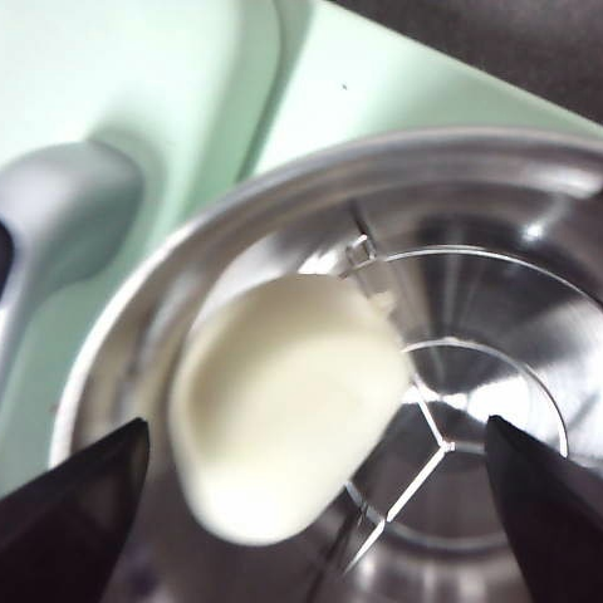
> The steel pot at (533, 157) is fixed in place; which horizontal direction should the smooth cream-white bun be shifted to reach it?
right
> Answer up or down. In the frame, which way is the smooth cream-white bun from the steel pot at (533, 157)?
down
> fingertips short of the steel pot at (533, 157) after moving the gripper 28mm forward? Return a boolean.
False
